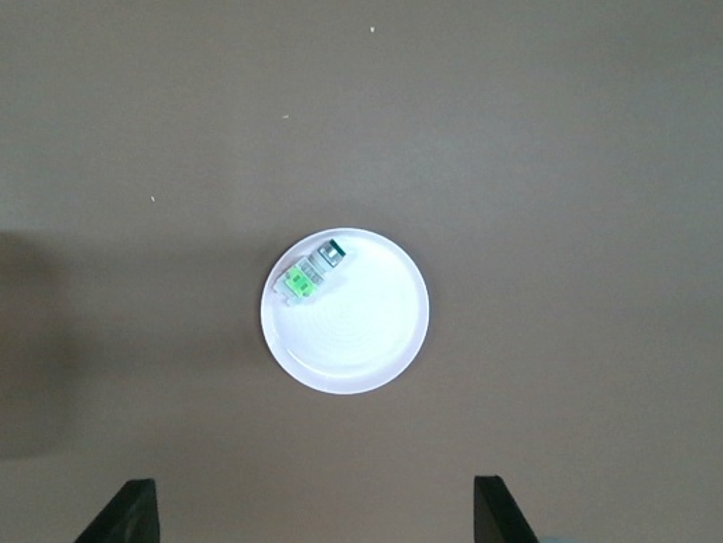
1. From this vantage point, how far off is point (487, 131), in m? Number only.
0.596
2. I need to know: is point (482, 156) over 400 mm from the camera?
Yes.
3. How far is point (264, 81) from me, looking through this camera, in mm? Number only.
573
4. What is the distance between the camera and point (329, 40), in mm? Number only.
574
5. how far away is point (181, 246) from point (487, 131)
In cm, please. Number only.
35.9
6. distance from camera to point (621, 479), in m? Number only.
0.653
